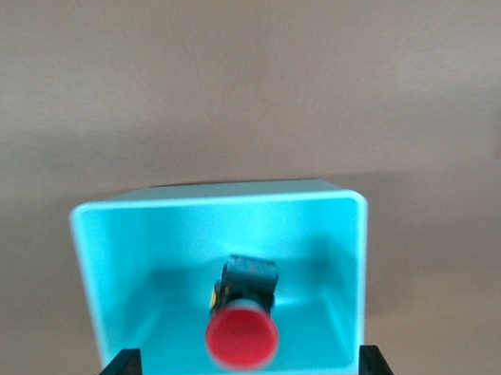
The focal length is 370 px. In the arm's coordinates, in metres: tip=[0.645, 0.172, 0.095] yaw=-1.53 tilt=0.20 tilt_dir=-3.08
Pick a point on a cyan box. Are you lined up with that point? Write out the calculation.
Cyan box: at (102, 270)
Going straight down, the gripper lands at: (255, 316)
Gap right in the image ≈ -0.084 m
Gap up in the image ≈ 0.023 m
Image right, in the arm's axes = (cos(yaw), sin(yaw)) = (cos(-1.53), sin(-1.53)) = (0.041, -0.999)
Image up, in the arm's axes = (-sin(yaw), cos(yaw)) = (0.999, 0.041)
Move = gap right × image right + gap up × image up = -0.084 × (0.041, -0.999) + 0.023 × (0.999, 0.041) = (0.020, 0.085) m
Goal = tip + move = (0.645, 0.172) + (0.020, 0.085) = (0.665, 0.257) m
Length of the move = √(0.020² + 0.085²) = 0.087 m
Lined up (within 0.02 m)? 0.087 ≥ 0.02, so no
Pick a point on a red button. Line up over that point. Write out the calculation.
Red button: at (242, 334)
Going straight down, the gripper lands at: (255, 316)
Gap right in the image ≈ -0.007 m
Gap up in the image ≈ -0.008 m
Image right, in the arm's axes = (cos(yaw), sin(yaw)) = (cos(-1.53), sin(-1.53)) = (0.041, -0.999)
Image up, in the arm's axes = (-sin(yaw), cos(yaw)) = (0.999, 0.041)
Move = gap right × image right + gap up × image up = -0.007 × (0.041, -0.999) + (-0.008) × (0.999, 0.041) = (-0.008, 0.007) m
Goal = tip + move = (0.645, 0.172) + (-0.008, 0.007) = (0.637, 0.179) m
Length of the move = √((-0.008)² + 0.007²) = 0.011 m
Lined up before the move (within 0.02 m)? 0.011 < 0.02, so yes
